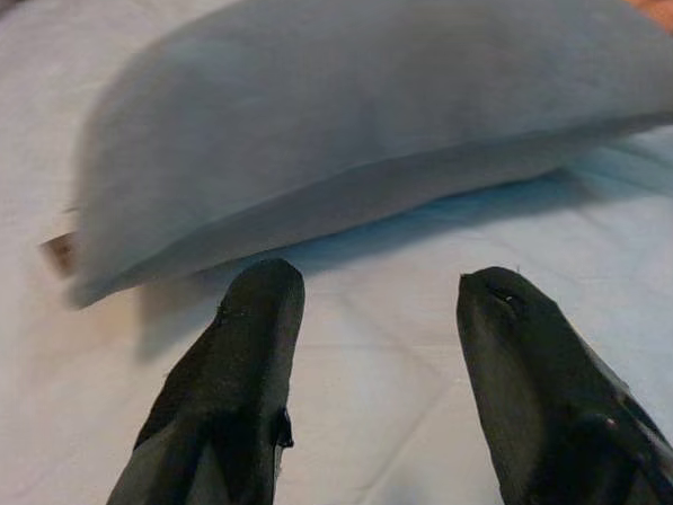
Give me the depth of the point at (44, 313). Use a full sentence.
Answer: The camera is separated from the point at (44, 313) by 356 millimeters.
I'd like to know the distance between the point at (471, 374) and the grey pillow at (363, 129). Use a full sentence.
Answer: Taking depth into account, the point at (471, 374) and the grey pillow at (363, 129) are 194 millimeters apart.
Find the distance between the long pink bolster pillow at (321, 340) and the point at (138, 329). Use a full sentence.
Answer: I can't tell, because I don't see any long pink bolster pillow.
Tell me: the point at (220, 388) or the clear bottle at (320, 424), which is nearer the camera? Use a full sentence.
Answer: I can't spot any clear bottle.
